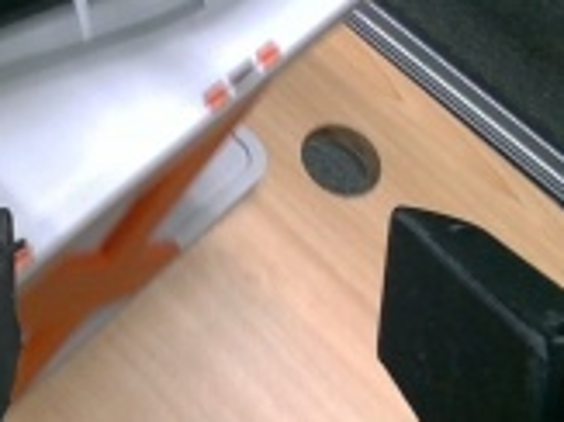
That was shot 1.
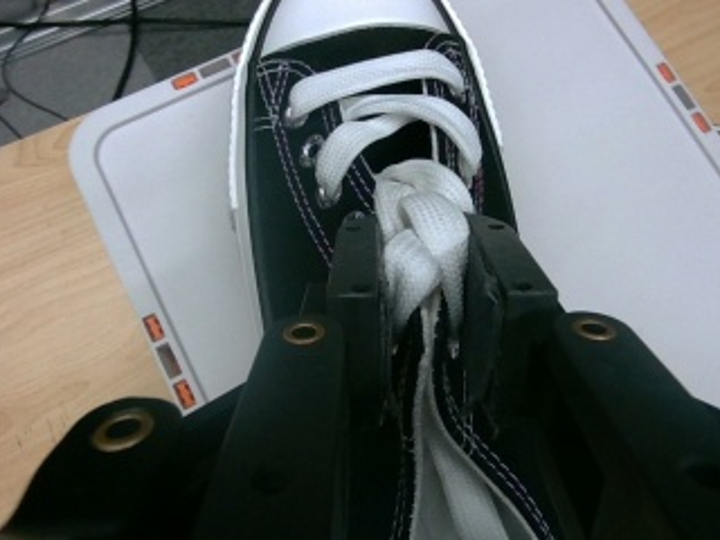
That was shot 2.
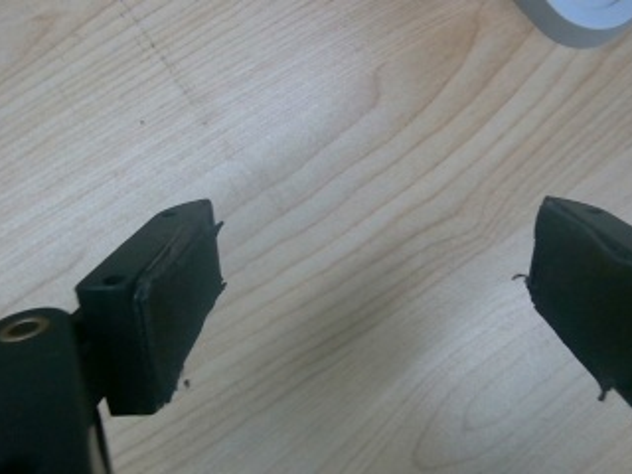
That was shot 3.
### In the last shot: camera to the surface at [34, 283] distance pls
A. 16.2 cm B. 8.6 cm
A.

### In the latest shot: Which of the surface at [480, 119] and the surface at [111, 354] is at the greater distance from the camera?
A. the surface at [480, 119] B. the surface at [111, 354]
A.

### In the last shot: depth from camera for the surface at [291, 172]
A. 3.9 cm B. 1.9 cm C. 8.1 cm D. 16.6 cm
D.

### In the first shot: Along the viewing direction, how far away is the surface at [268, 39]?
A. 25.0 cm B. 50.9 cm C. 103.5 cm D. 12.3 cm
A.

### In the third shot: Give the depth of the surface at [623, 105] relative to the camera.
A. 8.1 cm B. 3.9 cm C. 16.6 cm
C.

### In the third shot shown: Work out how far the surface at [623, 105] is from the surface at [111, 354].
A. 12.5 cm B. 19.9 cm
B.

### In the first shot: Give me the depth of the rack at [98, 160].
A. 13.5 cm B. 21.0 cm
B.

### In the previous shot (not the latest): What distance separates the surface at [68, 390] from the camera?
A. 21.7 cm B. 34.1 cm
B.

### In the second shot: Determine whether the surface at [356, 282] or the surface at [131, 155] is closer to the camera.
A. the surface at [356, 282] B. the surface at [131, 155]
A.

